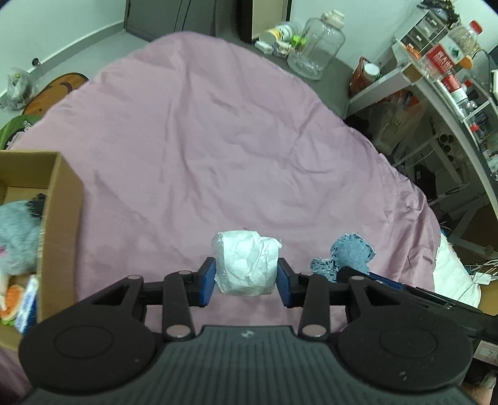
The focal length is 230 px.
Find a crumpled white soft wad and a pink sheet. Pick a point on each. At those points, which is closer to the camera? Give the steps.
Crumpled white soft wad: at (246, 265), depth ≈ 13.4 cm
Pink sheet: at (202, 140), depth ≈ 33.1 cm
Compare the depths: 13.4 < 33.1
Answer: crumpled white soft wad
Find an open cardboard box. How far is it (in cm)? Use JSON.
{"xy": [59, 224], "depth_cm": 17.5}
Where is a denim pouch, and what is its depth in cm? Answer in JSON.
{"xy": [349, 254], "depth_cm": 19.7}
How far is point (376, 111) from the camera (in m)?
0.775
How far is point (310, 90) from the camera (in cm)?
45.8
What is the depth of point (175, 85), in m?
0.349
